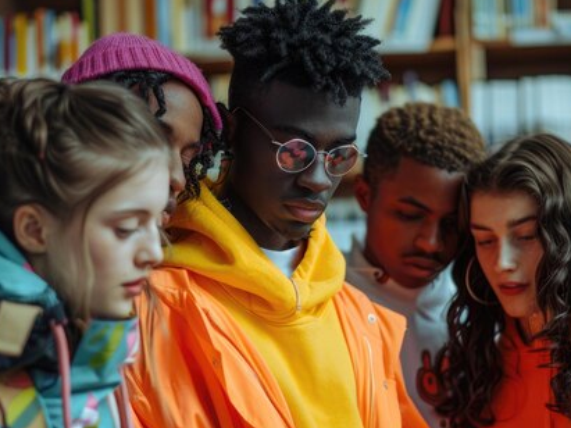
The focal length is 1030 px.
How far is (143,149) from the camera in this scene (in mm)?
1077

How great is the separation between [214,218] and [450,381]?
2.02 feet

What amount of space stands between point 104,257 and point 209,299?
0.39m

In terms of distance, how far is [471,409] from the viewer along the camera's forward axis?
1.77m

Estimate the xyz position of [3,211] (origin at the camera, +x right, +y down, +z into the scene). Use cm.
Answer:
(-29, 0, 105)

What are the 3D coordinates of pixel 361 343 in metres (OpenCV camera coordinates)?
(0.12, 0.20, 1.56)

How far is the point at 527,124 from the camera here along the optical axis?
11.2 feet

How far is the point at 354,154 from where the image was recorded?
151cm

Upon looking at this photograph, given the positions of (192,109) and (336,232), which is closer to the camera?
(192,109)

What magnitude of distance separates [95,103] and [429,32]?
2.53m

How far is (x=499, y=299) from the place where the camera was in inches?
68.3

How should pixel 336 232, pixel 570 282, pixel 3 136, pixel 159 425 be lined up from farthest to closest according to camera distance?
1. pixel 336 232
2. pixel 570 282
3. pixel 159 425
4. pixel 3 136

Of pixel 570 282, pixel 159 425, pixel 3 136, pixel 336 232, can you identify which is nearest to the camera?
pixel 3 136

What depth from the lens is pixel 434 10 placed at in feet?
11.4

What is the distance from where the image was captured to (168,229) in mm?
1509

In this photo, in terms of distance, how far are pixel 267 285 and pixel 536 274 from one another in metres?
0.48

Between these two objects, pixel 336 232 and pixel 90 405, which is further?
pixel 336 232

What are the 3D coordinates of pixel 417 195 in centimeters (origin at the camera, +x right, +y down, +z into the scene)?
(25, -4, 196)

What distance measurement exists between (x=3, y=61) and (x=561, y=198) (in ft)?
7.85

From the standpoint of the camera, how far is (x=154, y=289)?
140 centimetres

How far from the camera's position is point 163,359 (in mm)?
1379

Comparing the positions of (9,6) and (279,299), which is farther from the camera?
(9,6)

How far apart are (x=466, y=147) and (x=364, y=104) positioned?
153 cm
